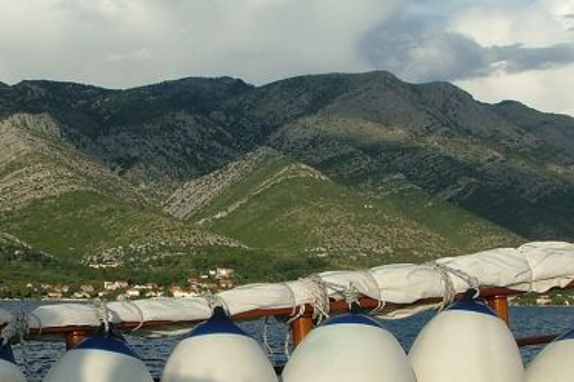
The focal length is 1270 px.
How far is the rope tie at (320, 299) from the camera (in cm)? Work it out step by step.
Edge pixels: (312, 274), (320, 323)
True size ~ 28.0 cm
Size in pixels = sqrt((320 - 312)**2 + (323 - 274)**2) = 50 px
Distance from the camera = focal length * true size / size in pixels = 1270 * 28.0 / 50 = 711.2 cm
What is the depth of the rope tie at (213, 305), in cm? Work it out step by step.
Edge pixels: (201, 293), (230, 315)
True size ~ 20.1 cm
Size in pixels = sqrt((230 - 201)**2 + (315 - 293)**2) = 36 px
Distance from the camera = focal length * true size / size in pixels = 1270 * 20.1 / 36 = 709.1 cm
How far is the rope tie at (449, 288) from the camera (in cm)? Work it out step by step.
Edge pixels: (432, 261), (446, 308)
True size ~ 28.3 cm
Size in pixels = sqrt((446 - 432)**2 + (308 - 261)**2) = 49 px
Distance from the camera = focal length * true size / size in pixels = 1270 * 28.3 / 49 = 733.5 cm
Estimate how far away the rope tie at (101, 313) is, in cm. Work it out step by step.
Edge pixels: (98, 299), (106, 330)
True size ~ 16.6 cm
Size in pixels = sqrt((106 - 98)**2 + (330 - 299)**2) = 32 px
Distance from the camera = focal length * true size / size in pixels = 1270 * 16.6 / 32 = 658.8 cm
